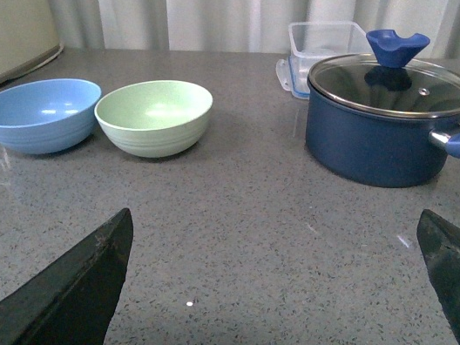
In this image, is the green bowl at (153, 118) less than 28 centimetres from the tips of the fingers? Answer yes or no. No
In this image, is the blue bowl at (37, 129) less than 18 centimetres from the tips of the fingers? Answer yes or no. No
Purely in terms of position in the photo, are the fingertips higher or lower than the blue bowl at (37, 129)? Lower
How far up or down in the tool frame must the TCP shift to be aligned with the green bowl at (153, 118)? 13.6 centimetres down
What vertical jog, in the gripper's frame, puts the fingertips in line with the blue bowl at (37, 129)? 10.2 centimetres down
